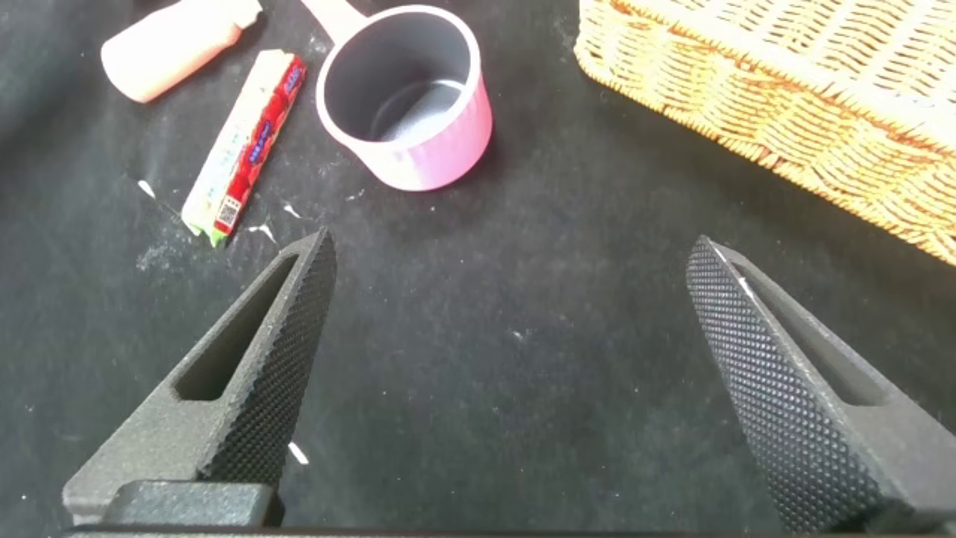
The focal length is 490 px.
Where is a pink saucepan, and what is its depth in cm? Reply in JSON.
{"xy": [399, 91], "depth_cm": 30.1}
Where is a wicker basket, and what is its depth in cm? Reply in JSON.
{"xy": [811, 81], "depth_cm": 18.1}
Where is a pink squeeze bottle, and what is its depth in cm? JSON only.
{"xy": [165, 47], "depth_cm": 33.9}
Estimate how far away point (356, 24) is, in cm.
26.4
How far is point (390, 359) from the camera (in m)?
0.260
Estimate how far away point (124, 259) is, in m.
0.322
